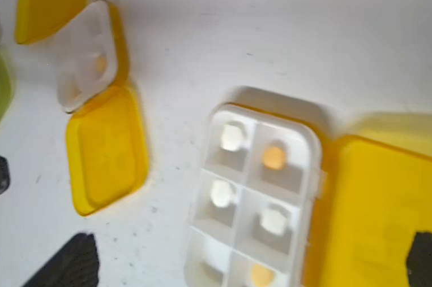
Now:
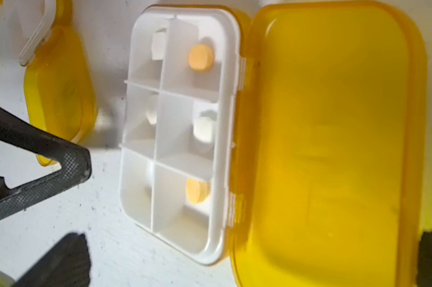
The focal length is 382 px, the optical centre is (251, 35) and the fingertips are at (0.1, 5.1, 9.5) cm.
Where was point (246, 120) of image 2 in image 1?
[319, 223]
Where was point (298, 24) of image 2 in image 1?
[376, 155]
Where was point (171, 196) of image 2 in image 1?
[236, 277]
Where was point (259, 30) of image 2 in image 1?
[337, 149]
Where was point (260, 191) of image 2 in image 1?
[326, 286]
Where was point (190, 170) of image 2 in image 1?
[258, 257]
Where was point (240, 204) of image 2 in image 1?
out of view
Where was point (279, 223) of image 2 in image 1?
out of view
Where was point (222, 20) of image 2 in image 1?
[305, 135]
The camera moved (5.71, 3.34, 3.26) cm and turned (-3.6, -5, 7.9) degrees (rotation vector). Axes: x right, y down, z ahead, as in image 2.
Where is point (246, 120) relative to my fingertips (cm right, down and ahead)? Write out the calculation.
Match in image 1: (319, 223)
Lens distortion: small
With the camera's turn undone = (319, 223) rotated by (3.6, 5, -7.9) degrees = (375, 185)
Shift in x = 375 - 246 = 129 px
Pixels from centre = 375 - 251 = 124 px
Depth = (focal length * move right - pixels from centre * move ahead) / shift = (382 * 5.71 - 124 * 3.26) / 129 = (2181.22 - 404.24) / 129 = 1776.98 / 129 = 13.8 cm
Right of the camera ~ -0.2 cm
Down from the camera ~ 2.9 cm
Offset = (right, down, depth) - fingertips = (-0.2, 2.9, 13.8) - (0.1, 5.1, 9.5) = (-0.3, -2.2, 4.3) cm
Between the fingers? no
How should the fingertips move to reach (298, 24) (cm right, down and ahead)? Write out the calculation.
Match in image 1: (376, 155)
Lens distortion: small
With the camera's turn undone = (376, 155) rotated by (3.6, 5, -7.9) degrees = (426, 112)
Shift in x = 426 - 298 = 128 px
Pixels from centre = 426 - 251 = 175 px
Depth = (focal length * move right - pixels from centre * move ahead) / shift = (382 * 5.71 - 175 * 3.26) / 128 = (2181.22 - 570.5) / 128 = 1610.72 / 128 = 12.6 cm
Right of the camera = (x - centre x) * depth / focal length = (298 - 251) * 12.6 / 382 = 1.6 cm
Down from the camera = (y - centre y) * depth / focal length = (24 - 35) * 12.6 / 382 = -0.4 cm
Offset = (right, down, depth) - fingertips = (1.6, -0.4, 12.6) - (0.1, 5.1, 9.5) = (1.5, -5.5, 3.1) cm
Between the fingers? no
